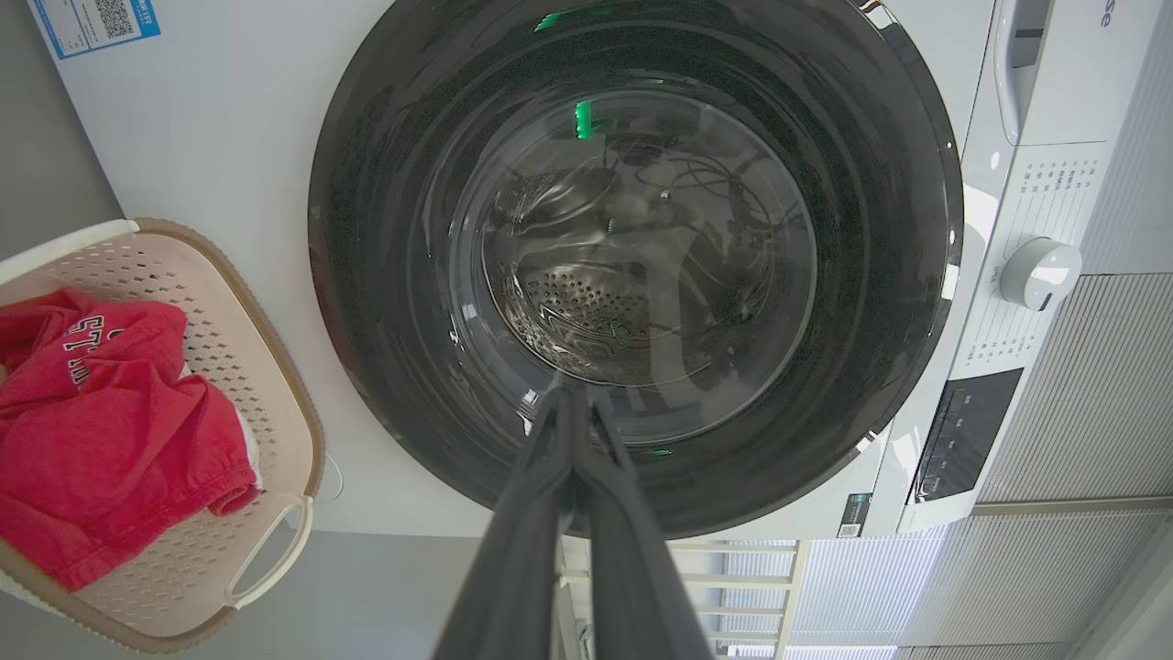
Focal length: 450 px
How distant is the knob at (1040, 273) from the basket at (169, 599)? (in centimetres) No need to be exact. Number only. 69
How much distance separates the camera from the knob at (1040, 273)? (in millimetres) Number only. 311
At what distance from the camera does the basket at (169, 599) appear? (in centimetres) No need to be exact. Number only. 32
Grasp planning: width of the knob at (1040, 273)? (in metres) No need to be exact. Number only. 0.05
